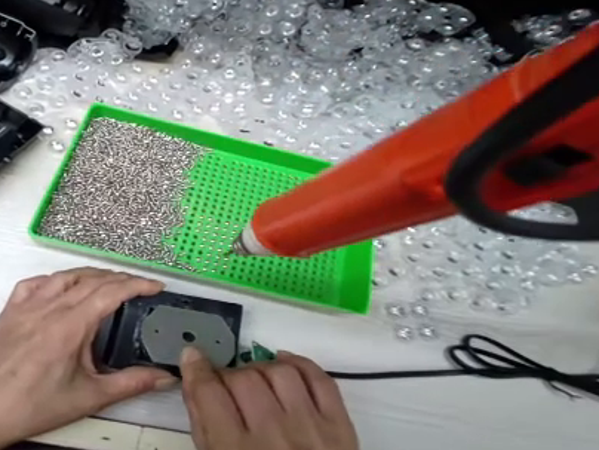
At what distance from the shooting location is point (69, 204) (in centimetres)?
31.2

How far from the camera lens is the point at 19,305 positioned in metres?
0.28

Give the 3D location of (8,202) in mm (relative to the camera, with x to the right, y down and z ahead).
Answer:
(-213, -17, 312)

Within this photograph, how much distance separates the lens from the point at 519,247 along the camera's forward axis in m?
0.50

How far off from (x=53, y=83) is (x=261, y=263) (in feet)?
0.84

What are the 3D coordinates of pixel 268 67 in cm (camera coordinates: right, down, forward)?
(-2.4, -19.1, 43.1)

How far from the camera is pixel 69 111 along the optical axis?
350 millimetres

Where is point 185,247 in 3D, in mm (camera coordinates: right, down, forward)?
(-83, 24, 355)

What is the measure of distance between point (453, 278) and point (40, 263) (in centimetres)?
33.3

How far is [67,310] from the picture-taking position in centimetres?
26.5

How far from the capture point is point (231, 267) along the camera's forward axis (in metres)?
0.37

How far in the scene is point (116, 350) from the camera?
295 millimetres

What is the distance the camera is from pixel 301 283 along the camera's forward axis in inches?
15.59

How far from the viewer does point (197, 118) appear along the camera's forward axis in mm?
406
